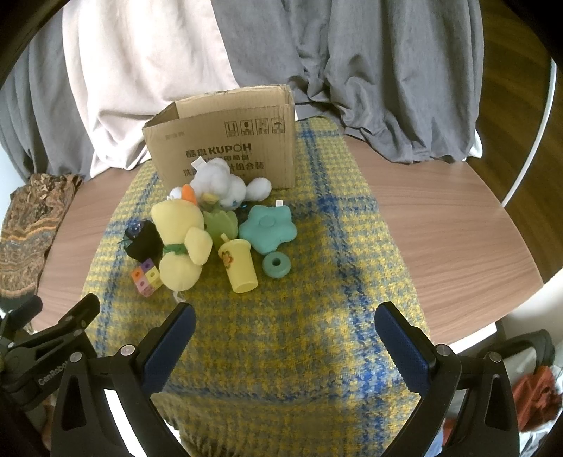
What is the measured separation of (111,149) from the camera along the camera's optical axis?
0.391 m

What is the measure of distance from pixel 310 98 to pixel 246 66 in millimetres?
198

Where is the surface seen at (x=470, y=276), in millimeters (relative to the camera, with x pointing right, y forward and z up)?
(305, 257, -56)

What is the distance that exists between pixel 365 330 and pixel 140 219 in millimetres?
407

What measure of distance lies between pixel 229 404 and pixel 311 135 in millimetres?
559

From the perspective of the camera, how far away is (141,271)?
0.255 meters

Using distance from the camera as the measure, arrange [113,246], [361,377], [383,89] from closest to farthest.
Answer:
[361,377], [113,246], [383,89]

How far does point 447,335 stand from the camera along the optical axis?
0.210m

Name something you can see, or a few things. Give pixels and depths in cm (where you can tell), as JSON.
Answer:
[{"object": "open cardboard box", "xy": [225, 141], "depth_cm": 28.1}, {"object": "teal star-shaped cushion", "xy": [269, 230], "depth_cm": 28.3}, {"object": "yellow toy cup", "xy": [239, 262], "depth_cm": 24.6}, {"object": "teal ring", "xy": [277, 265]}, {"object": "white plush toy", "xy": [225, 186], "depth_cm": 27.0}]

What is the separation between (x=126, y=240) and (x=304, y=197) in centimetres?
28.8

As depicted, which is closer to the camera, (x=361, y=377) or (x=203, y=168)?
(x=361, y=377)

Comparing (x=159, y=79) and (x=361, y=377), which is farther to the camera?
(x=159, y=79)

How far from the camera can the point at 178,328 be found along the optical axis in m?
0.085

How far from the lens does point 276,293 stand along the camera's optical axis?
255mm

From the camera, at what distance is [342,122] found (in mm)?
530

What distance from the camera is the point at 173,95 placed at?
41.9 centimetres

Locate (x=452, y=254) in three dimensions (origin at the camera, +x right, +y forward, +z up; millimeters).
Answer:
(278, 284, -21)

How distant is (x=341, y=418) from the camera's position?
164mm
